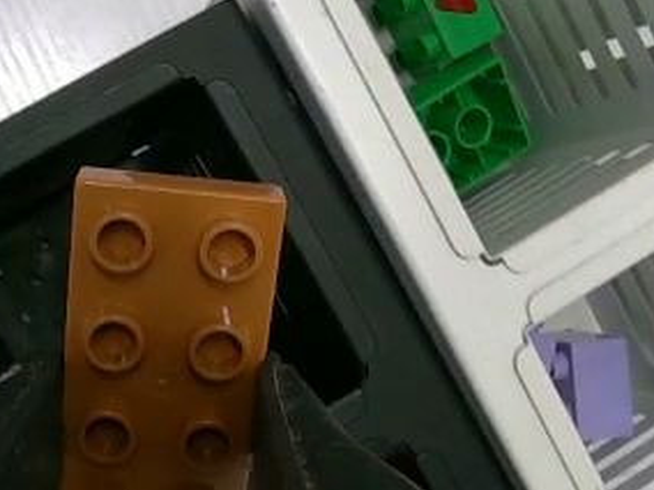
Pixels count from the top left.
(1) Check whether the lavender brick @ (583,378) lies at a greater depth than the orange-brown brick @ (164,350). Reply YES or NO.
Solution: YES
(2) The surface at (47,49) and the surface at (346,83): which one is nearer to the camera?
Solution: surface at (346,83)
(3) Let me know the depth of the surface at (295,17). Report lengths in centimeters. Number only.
Solution: 19.4
(4) How far is the surface at (346,83) located from the lavender brick @ (583,378) (centimeters)? Number only.
Solution: 14.6
(5) I'd like the distance from the camera to the surface at (535,143). Report lengths in centimeters. Number only.
Solution: 30.0
(6) What distance separates the surface at (544,389) from the camera (centimeters)? Number only.
Solution: 20.8
(7) Report the depth value at the surface at (546,228). Report lengths in centimeters. Number only.
Solution: 20.9
